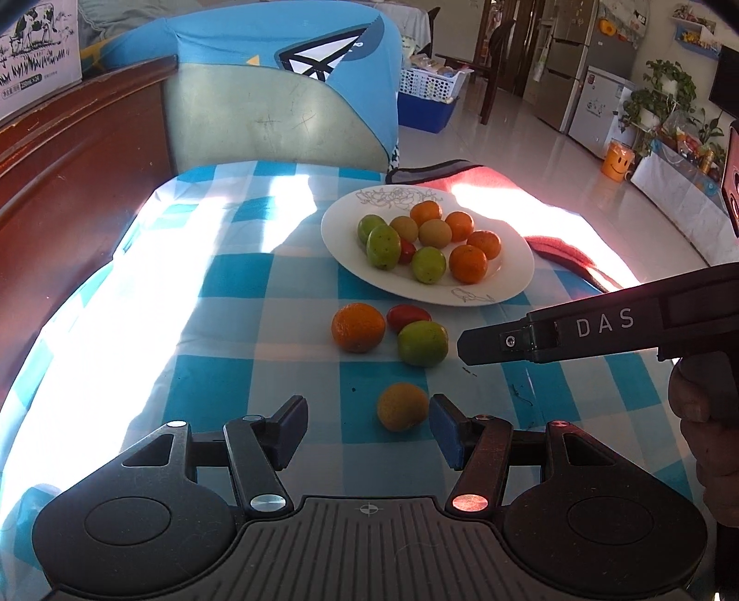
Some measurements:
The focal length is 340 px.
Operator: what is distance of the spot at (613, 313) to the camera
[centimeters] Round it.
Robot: about 9 cm
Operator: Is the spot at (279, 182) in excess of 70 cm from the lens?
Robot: no
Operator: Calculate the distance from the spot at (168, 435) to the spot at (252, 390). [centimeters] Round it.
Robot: about 12 cm
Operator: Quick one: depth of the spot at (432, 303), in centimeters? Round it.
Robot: about 26 cm
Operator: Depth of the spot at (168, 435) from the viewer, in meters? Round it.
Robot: about 0.08 m
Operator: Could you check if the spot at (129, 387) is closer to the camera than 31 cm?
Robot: yes
